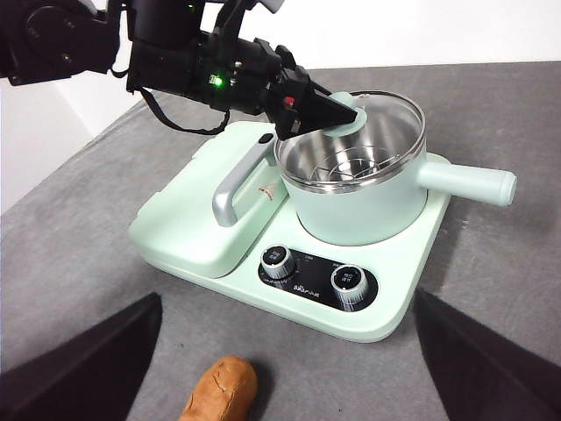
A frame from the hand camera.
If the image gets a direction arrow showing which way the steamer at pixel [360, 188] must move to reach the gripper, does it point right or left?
left
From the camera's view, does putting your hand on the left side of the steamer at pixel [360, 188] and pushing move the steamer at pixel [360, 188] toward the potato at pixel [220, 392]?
no
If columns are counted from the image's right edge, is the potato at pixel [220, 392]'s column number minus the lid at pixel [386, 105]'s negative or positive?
positive
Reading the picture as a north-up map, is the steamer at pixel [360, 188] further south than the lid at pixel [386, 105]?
yes
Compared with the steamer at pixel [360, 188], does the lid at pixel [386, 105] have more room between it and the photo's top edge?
no
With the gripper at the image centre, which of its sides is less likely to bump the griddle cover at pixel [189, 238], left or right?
right
